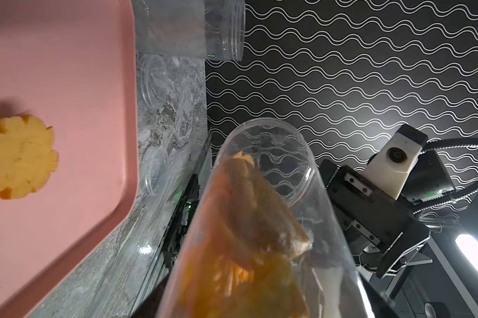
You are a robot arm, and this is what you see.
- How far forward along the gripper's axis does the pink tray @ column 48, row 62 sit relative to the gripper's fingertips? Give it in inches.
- 4.0 inches
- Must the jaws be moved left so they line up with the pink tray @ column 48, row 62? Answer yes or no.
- yes
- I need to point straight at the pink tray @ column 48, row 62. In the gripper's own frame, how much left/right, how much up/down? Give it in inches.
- left 5.7 inches / up 2.5 inches
